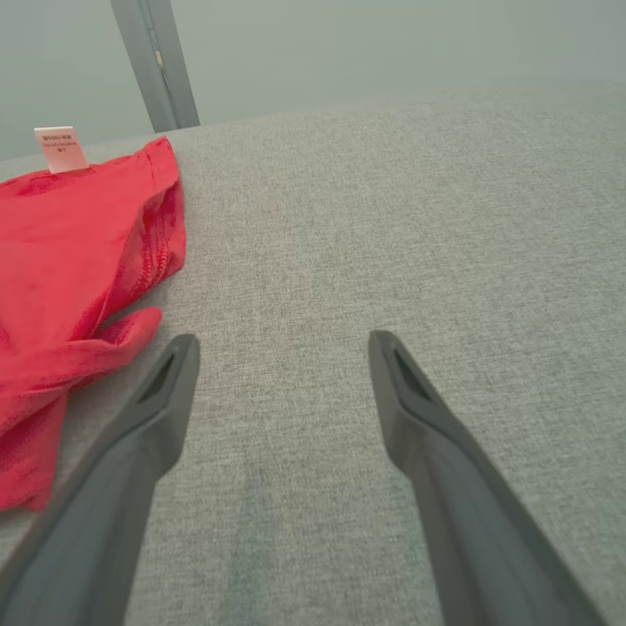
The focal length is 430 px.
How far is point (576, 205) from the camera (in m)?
0.22
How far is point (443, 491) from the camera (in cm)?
7.1
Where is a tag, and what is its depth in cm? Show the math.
Pixel: (56, 137)
Edge pixels: (53, 127), (70, 170)
Size in the image = sqrt((70 - 53)^2 + (170 - 127)^2) = 46 px
Physical size ≈ 2.9 cm
Depth = focal length * physical size / size in the image = 430 * 2.9 / 46 = 27.1 cm
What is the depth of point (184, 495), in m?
0.14
